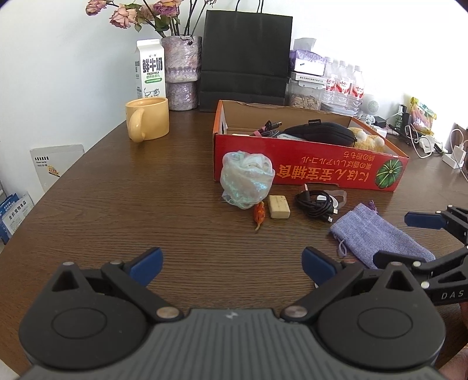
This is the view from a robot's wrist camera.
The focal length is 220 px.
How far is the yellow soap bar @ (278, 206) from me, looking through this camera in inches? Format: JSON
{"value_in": 10}

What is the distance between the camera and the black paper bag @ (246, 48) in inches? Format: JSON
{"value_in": 21}

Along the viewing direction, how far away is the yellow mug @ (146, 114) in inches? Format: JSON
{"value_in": 15}

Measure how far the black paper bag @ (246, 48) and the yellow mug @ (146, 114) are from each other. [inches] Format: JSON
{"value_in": 14}

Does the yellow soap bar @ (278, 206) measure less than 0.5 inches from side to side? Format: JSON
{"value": false}

